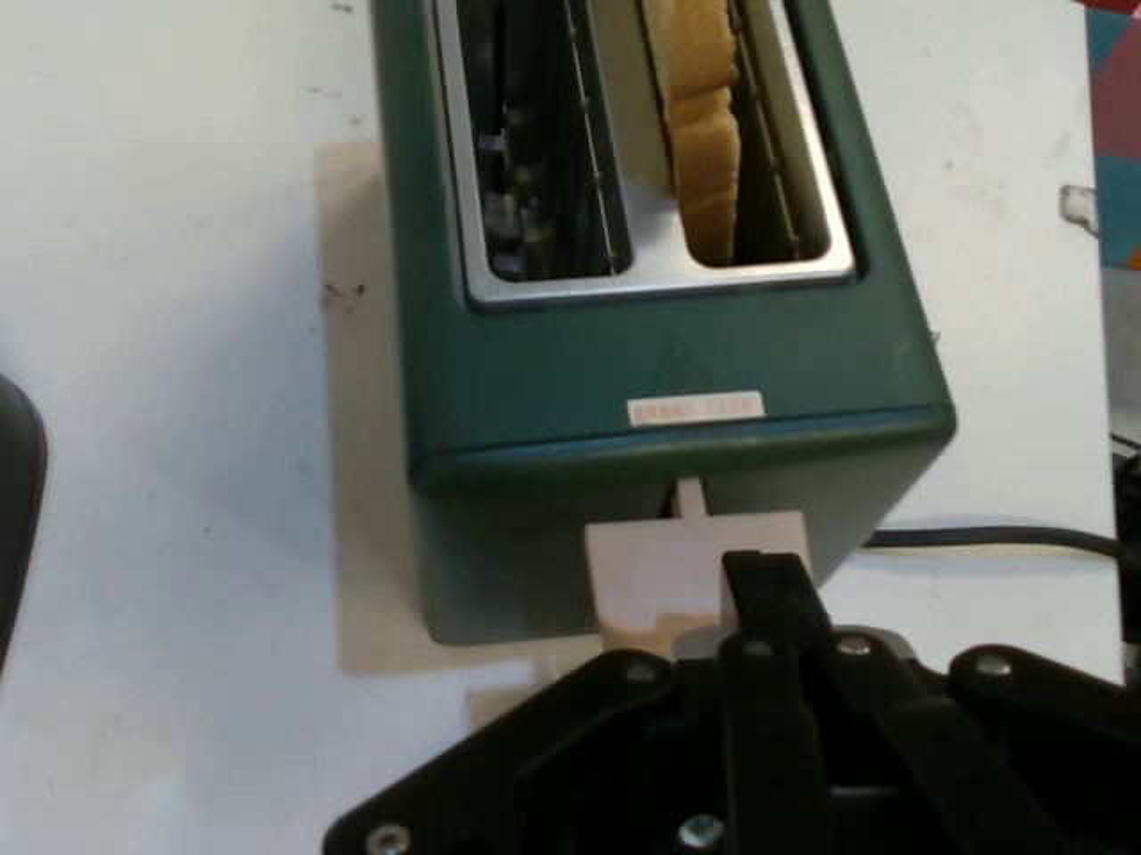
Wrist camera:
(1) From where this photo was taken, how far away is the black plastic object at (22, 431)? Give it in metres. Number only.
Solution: 0.386
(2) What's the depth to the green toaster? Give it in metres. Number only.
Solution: 0.248
